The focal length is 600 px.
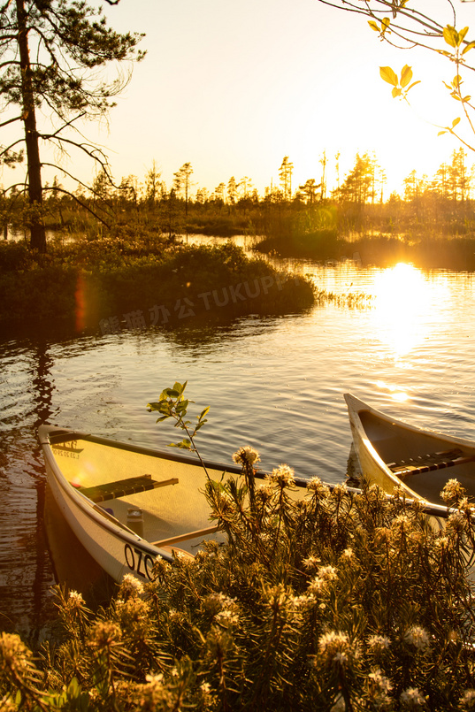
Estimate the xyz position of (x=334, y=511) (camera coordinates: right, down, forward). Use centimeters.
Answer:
(48, 76, 304)

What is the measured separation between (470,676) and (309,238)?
44.7 m

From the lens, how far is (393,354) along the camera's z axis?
1763 centimetres

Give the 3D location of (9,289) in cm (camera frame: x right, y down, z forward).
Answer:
(-853, -252, 2224)

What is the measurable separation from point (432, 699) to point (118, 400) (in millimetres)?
12395

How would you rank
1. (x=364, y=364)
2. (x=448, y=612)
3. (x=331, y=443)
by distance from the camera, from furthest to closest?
(x=364, y=364) → (x=331, y=443) → (x=448, y=612)

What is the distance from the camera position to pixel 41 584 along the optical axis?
6.90m

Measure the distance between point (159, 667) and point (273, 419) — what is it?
1031cm

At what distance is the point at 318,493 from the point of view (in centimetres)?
289

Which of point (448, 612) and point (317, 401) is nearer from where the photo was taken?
point (448, 612)

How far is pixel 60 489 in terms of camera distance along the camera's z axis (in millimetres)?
7400

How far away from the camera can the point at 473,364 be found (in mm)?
16353

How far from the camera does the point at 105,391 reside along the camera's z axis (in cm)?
1461

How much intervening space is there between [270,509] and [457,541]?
1.06m

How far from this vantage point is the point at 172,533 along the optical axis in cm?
667

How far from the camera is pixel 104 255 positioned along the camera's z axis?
26145 mm

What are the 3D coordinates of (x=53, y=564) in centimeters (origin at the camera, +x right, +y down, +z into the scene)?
(-214, 241, 725)

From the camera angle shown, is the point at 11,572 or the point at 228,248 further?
the point at 228,248

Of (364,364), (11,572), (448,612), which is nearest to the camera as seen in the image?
(448,612)

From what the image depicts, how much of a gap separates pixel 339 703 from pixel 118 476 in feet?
22.8

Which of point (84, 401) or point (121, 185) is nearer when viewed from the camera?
point (84, 401)

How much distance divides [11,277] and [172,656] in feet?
74.2

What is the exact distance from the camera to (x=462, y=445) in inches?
310
